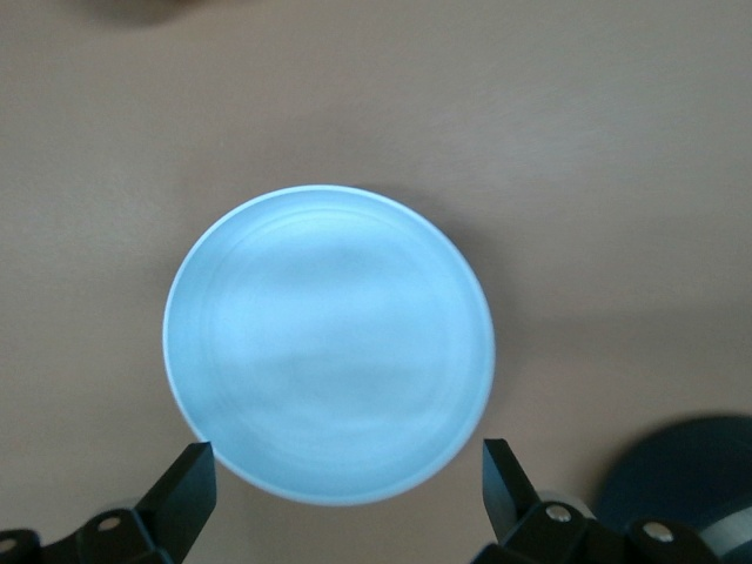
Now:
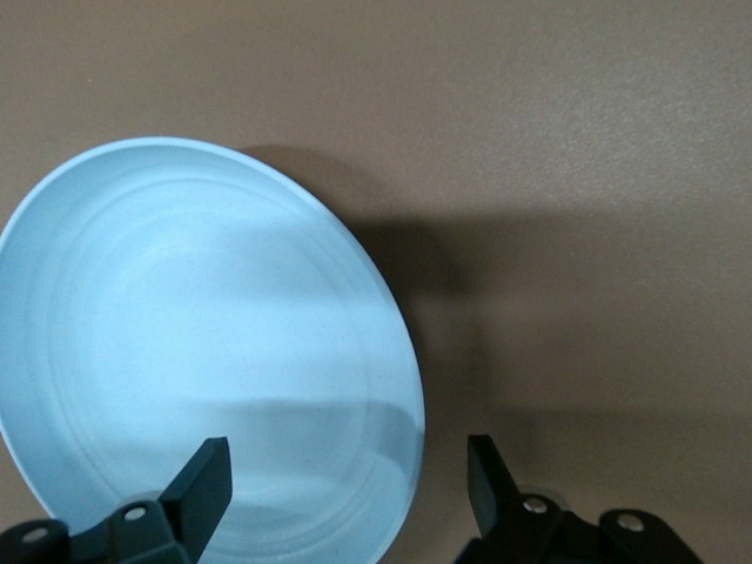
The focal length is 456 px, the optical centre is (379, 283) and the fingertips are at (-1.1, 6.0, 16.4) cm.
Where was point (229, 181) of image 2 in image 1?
[348, 209]
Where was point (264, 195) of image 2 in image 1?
[372, 216]
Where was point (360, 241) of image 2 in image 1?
[447, 236]
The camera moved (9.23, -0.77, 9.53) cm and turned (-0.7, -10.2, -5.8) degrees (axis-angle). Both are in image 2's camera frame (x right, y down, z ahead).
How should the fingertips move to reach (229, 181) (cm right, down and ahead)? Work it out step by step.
Match in image 1: (348, 209)
Lens distortion: small
With the camera's turn undone = (348, 209) rotated by (0.7, 10.2, 5.8) degrees = (437, 204)
Shift in x = 437 − 229 = 208 px
Pixels from centre = 437 − 379 = 58 px
Depth = (focal length × move right − pixels from centre × move ahead) ÷ shift = (456 × 9.23 − 58 × 9.53) ÷ 208 = (4208.88 − 552.74) ÷ 208 = 3656.14 ÷ 208 = 17.6 cm
Right of the camera = (x − centre x) × depth ÷ focal length = (229 − 379) × 17.6 ÷ 456 = -5.8 cm
Down from the camera = (y − centre y) × depth ÷ focal length = (181 − 283) × 17.6 ÷ 456 = -3.9 cm
From the fingertips = (right, down, depth) − fingertips = (-5.8, -3.9, 17.6) − (-1.1, 6.0, 16.4) = (-4.7, -9.9, 1.2) cm
Between the fingers? no
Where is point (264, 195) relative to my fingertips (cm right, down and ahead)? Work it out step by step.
Match in image 1: (372, 216)
Lens distortion: small
With the camera's turn undone = (372, 216) rotated by (0.7, 10.2, 5.8) degrees = (461, 213)
Shift in x = 461 − 264 = 197 px
Pixels from centre = 461 − 379 = 82 px
Depth = (focal length × move right − pixels from centre × move ahead) ÷ shift = (456 × 9.23 − 82 × 9.53) ÷ 197 = (4208.88 − 781.46) ÷ 197 = 3427.42 ÷ 197 = 17.4 cm
Right of the camera = (x − centre x) × depth ÷ focal length = (264 − 379) × 17.4 ÷ 456 = -4.4 cm
Down from the camera = (y − centre y) × depth ÷ focal length = (195 − 283) × 17.4 ÷ 456 = -3.4 cm
From the fingertips = (right, down, depth) − fingertips = (-4.4, -3.4, 17.4) − (-1.1, 6.0, 16.4) = (-3.3, -9.4, 1.0) cm
Between the fingers? no
